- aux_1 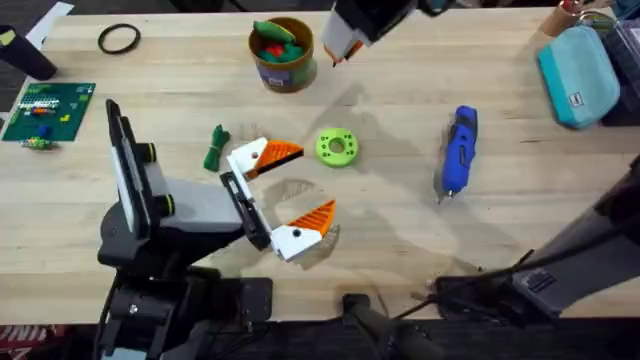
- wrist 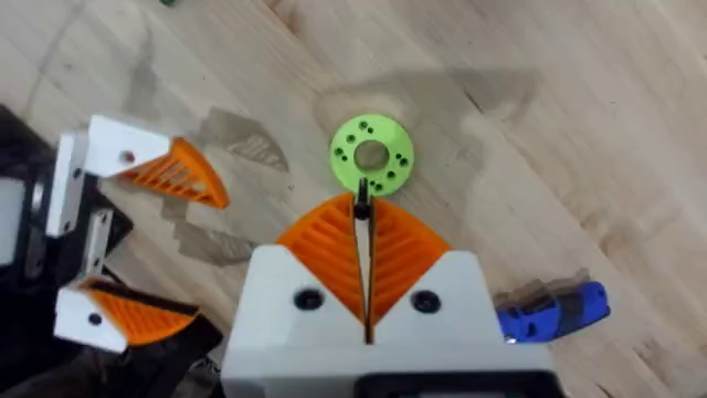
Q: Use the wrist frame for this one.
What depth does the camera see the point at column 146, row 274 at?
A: 19.4 in
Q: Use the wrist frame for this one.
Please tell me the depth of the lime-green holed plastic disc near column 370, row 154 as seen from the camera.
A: 17.3 in
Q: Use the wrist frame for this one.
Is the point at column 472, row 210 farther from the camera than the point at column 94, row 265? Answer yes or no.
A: Yes
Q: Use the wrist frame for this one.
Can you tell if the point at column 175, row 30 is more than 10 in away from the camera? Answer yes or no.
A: Yes
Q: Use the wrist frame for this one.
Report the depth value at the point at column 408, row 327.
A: 4.4 in
